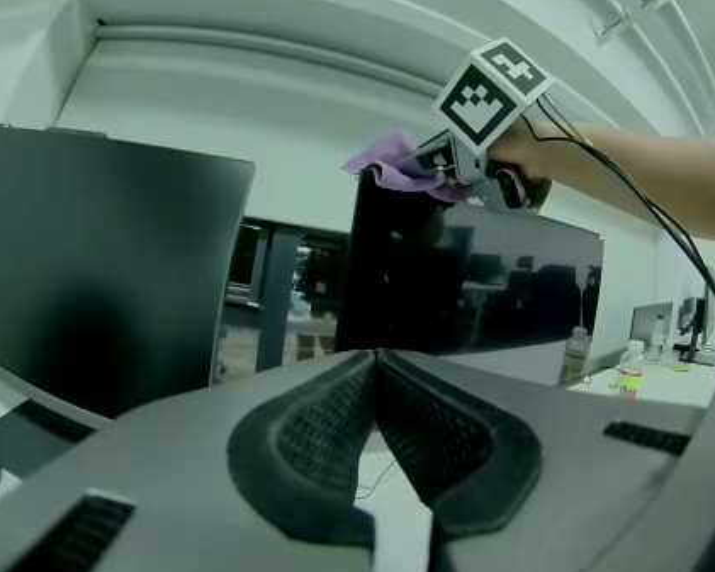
Seen from the camera, the cloth at (401, 157) lies at a depth of 30.1 centimeters.
Seen from the camera, the point at (194, 87) lies at a depth of 58.8 centimeters.
Seen from the camera, the point at (182, 119) lies at a depth of 59.7 centimeters.
Seen from the camera, the point at (157, 136) lies at a depth of 58.7 centimeters.
Seen from the camera, the point at (583, 162) lies at a depth of 16.8 centimeters.
Seen from the camera, the point at (608, 299) lies at a depth of 113.8 centimeters.
